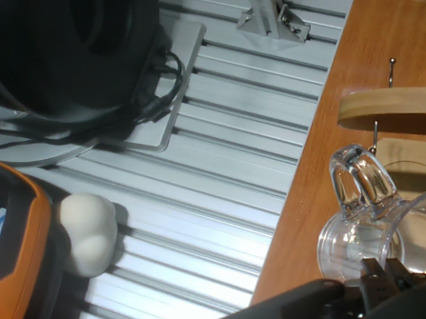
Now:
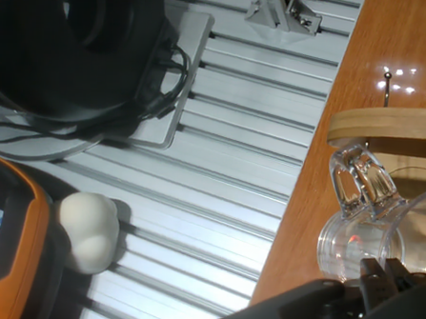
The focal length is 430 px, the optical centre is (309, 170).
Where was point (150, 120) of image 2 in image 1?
[145, 124]
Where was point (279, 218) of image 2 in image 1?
[278, 214]
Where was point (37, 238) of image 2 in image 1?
[39, 236]
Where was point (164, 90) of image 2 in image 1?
[159, 94]
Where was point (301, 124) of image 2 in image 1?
[295, 125]
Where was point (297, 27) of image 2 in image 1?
[288, 34]
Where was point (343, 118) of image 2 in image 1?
[352, 100]
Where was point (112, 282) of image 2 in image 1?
[111, 284]
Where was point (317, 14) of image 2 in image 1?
[306, 23]
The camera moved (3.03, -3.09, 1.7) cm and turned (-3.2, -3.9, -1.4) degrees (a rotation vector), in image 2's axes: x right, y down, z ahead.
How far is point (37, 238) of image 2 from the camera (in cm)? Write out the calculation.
Same point in image 1: (39, 236)
Lens distortion: small
Corrected for the turn = (39, 236) rotated by (3.2, 3.9, 1.4) degrees = (79, 204)
Disparity in x = 79 - 37 = 42 px
Pixels from centre = 79 - 309 = -230 px
Depth = (focal length × move right - pixels from centre × move ahead) / disparity = (430 × 3.03 - (-230) × 1.7) / 42 = (1302.9 - (-391)) / 42 = 1693.9 / 42 = 40.3 cm
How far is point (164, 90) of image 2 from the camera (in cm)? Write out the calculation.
Same point in image 1: (159, 94)
Lens distortion: small
Corrected for the turn = (159, 94) rotated by (3.2, 3.9, 1.4) degrees = (192, 68)
Disparity in x = 192 - 164 = 28 px
Pixels from centre = 192 - 309 = -117 px
Depth = (focal length × move right - pixels from centre × move ahead) / disparity = (430 × 3.03 - (-117) × 1.7) / 28 = (1302.9 - (-198.9)) / 28 = 1501.8 / 28 = 53.6 cm
